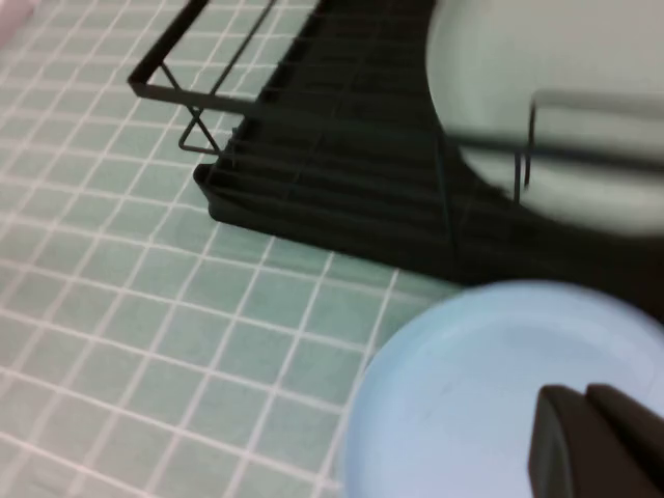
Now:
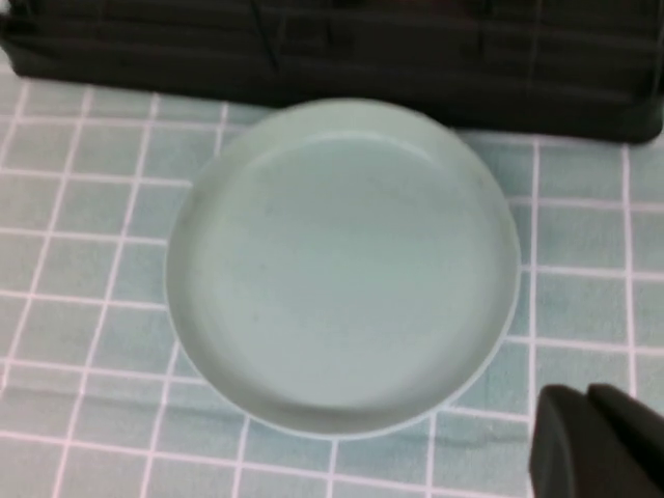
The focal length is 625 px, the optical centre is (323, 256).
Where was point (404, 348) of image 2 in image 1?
out of view
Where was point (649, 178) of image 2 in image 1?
out of view
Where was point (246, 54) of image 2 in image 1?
[425, 228]
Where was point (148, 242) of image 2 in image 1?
[300, 398]
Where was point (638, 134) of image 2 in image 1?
out of view
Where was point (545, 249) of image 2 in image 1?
out of view
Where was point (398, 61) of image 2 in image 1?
[587, 257]
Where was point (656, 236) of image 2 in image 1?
out of view
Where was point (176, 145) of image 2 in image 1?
[343, 305]
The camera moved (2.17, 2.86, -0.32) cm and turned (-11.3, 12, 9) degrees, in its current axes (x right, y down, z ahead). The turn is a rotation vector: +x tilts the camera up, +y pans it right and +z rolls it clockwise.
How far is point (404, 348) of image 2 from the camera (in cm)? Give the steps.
In image 1: out of view, so can't triangulate
Estimated depth ≈ 35.0 cm
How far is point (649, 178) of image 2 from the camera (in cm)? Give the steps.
In image 1: out of view, so can't triangulate
Estimated depth ≈ 37.0 cm
